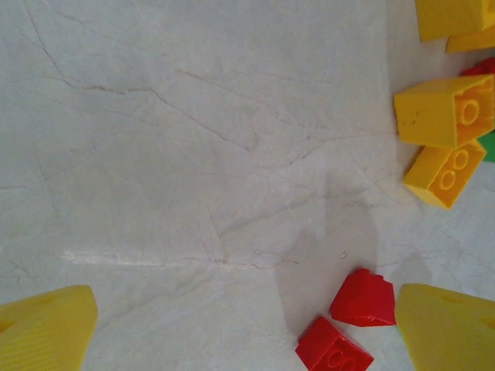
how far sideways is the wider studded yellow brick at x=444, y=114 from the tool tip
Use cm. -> Seen from the wrist camera, the wider studded yellow brick at x=444, y=114 is offset from the fingertips by 11 cm right.
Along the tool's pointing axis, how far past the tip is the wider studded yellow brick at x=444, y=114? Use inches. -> For the fingertips to be even with the wider studded yellow brick at x=444, y=114, the arm must advance 4 in.
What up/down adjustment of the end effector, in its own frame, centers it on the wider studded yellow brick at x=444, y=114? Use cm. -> The up/down offset of the wider studded yellow brick at x=444, y=114 from the tool axis, in gripper coordinates, is 4 cm up.
